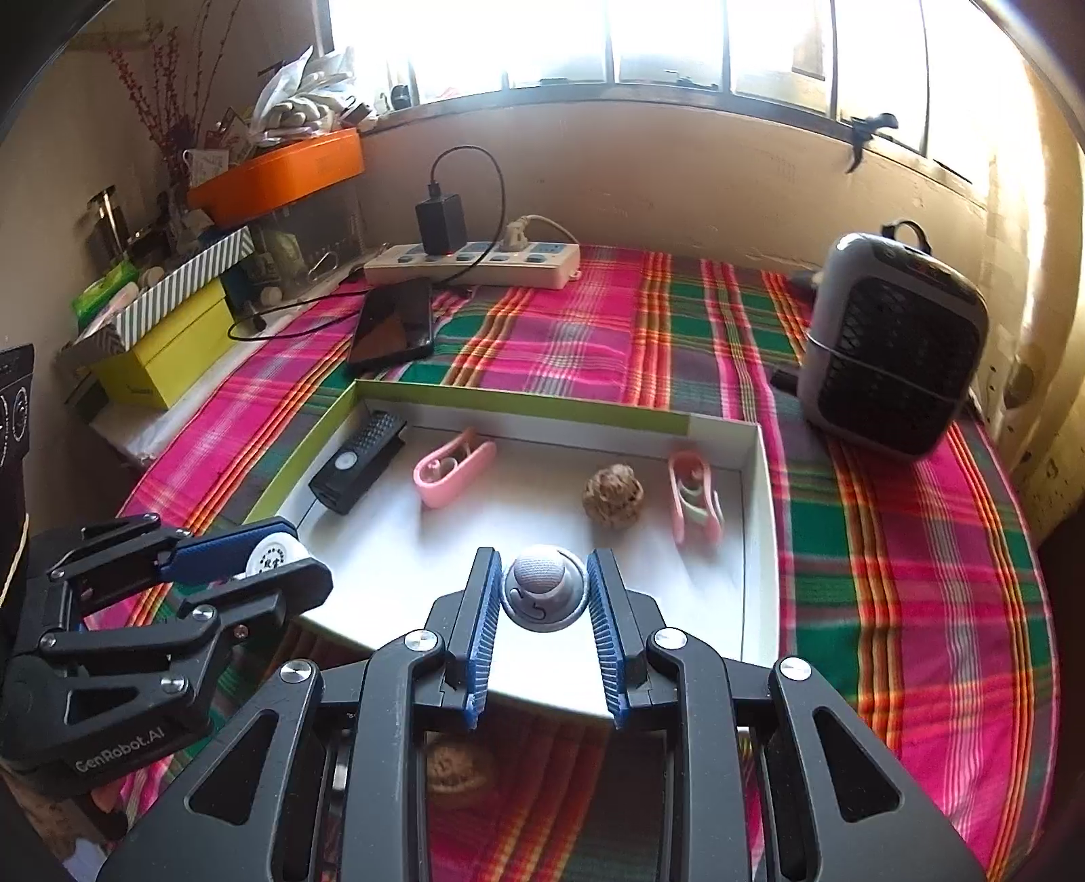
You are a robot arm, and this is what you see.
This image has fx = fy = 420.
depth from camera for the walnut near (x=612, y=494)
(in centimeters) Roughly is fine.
18 centimeters
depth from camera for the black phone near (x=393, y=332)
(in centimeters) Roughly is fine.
34 centimeters
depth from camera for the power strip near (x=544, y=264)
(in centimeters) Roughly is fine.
38 centimeters
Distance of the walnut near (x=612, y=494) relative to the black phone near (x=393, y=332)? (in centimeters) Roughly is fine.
25 centimeters
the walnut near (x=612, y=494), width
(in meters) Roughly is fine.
0.03 meters
